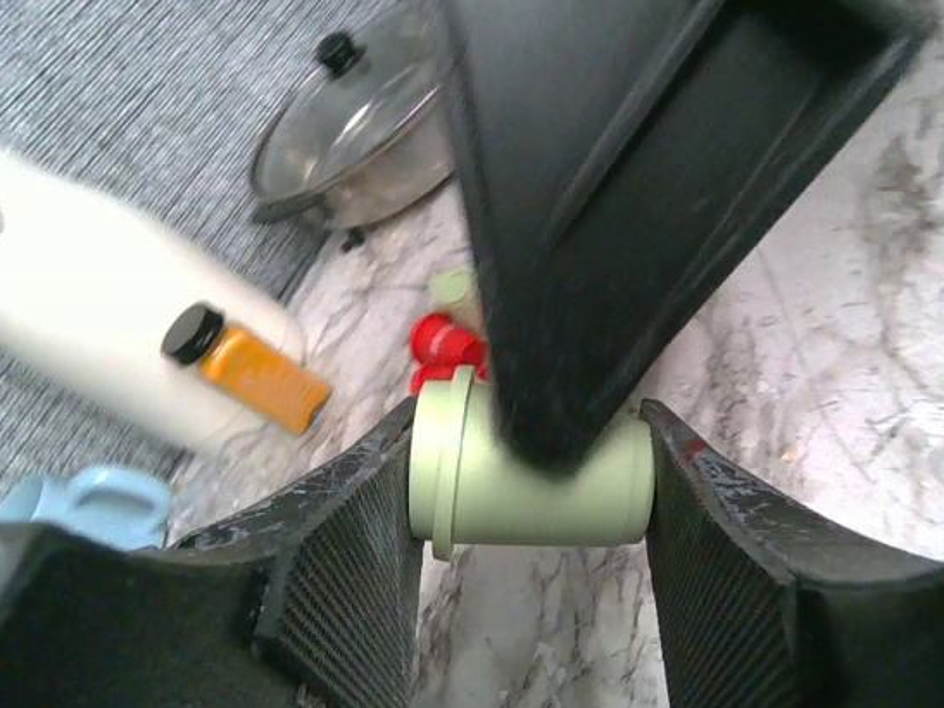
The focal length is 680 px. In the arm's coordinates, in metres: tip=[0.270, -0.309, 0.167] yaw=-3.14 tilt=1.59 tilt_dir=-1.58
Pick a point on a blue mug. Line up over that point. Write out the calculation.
Blue mug: at (111, 503)
Where the gripper would land: (518, 413)
Gap right in the picture ≈ -0.408 m
Gap up in the picture ≈ 0.129 m, after correcting for the viewing angle (in raw pixels, the point is below the landing spot)
Picture right, in the arm's axes = (cos(yaw), sin(yaw)) = (cos(-3.14), sin(-3.14)) = (-1.000, -0.002)
Picture up, in the arm's axes = (-sin(yaw), cos(yaw)) = (0.002, -1.000)
Move = gap right * picture right + gap up * picture up = -0.408 * (-1.000, -0.002) + 0.129 * (0.002, -1.000) = (0.408, -0.128) m
Target = tip + move = (0.270, -0.309) + (0.408, -0.128) = (0.678, -0.437) m
Length of the move = sqrt(0.408^2 + (-0.128)^2) = 0.428 m
Lined up before the move (within 0.02 m)? 0.428 >= 0.02, so no
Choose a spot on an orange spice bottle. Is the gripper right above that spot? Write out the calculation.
Orange spice bottle: at (239, 363)
Where the gripper would land: (518, 413)
Gap right in the picture ≈ -0.279 m
Gap up in the picture ≈ 0.186 m
Picture right, in the arm's axes = (cos(yaw), sin(yaw)) = (cos(-3.14), sin(-3.14)) = (-1.000, -0.002)
Picture up, in the arm's axes = (-sin(yaw), cos(yaw)) = (0.002, -1.000)
Move = gap right * picture right + gap up * picture up = -0.279 * (-1.000, -0.002) + 0.186 * (0.002, -1.000) = (0.279, -0.185) m
Target = tip + move = (0.270, -0.309) + (0.279, -0.185) = (0.549, -0.494) m
Length of the move = sqrt(0.279^2 + (-0.185)^2) = 0.335 m
Lined up (within 0.02 m)? 0.335 >= 0.02, so no
